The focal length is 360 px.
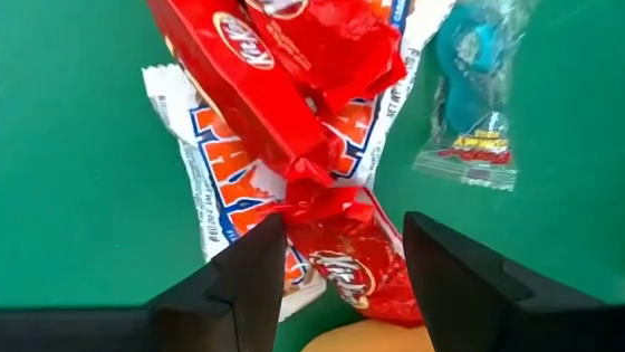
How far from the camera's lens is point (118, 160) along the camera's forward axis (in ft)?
0.417

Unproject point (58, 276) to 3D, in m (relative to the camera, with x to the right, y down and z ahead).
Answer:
(-0.097, 0.039, 0.137)

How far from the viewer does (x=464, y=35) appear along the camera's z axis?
0.401 ft

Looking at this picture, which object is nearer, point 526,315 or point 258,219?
point 526,315

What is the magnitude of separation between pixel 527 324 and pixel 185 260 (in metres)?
0.119

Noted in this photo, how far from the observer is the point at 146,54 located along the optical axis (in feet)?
0.389

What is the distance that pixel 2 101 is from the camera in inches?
4.65

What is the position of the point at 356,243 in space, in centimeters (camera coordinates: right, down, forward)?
(1.4, 2.2, 11.8)

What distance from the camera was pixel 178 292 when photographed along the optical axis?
0.061 metres

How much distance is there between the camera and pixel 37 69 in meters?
0.116

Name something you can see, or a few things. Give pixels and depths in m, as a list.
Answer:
- blue sweet (470, 96): 0.124 m
- white-and-orange bar (214, 163): 0.110 m

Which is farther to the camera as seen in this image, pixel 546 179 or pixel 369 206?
pixel 546 179

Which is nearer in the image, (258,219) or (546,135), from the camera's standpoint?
(258,219)

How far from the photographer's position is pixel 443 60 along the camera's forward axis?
126 mm

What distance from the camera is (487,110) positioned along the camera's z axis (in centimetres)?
12.2

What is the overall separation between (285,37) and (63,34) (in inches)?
2.99

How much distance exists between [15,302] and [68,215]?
0.044 metres
